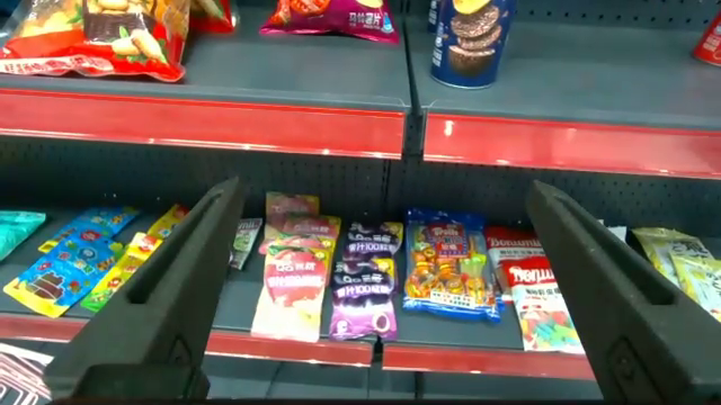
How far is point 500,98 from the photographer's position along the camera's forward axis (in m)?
0.322

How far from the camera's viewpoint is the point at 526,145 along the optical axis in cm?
30.8

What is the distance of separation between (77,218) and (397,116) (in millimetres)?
784

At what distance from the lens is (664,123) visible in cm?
30.0

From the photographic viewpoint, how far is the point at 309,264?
653 mm

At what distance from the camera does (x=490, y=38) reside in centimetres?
31.4

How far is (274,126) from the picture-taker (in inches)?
12.21

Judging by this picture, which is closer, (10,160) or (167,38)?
(167,38)

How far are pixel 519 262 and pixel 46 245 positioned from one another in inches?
36.45

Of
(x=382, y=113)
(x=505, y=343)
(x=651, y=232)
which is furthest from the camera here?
(x=651, y=232)

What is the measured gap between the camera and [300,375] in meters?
0.948

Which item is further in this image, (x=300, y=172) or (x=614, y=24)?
(x=300, y=172)

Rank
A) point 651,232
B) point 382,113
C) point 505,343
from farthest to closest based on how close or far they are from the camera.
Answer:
point 651,232 > point 505,343 > point 382,113

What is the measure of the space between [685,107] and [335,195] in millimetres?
562

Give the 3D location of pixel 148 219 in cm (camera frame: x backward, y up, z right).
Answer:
(-78.1, -2.2, -46.4)

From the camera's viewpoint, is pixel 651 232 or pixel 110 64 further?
pixel 651 232

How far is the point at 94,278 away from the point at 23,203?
1.013ft

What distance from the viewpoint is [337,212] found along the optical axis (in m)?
0.798

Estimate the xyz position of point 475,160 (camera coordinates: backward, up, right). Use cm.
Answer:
(-31.3, 4.2, 9.7)

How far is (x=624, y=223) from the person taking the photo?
2.617ft

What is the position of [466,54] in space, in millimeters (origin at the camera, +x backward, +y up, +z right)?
(-327, 139, 93)

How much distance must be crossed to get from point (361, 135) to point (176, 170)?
0.569m

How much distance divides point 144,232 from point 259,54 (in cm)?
55.0
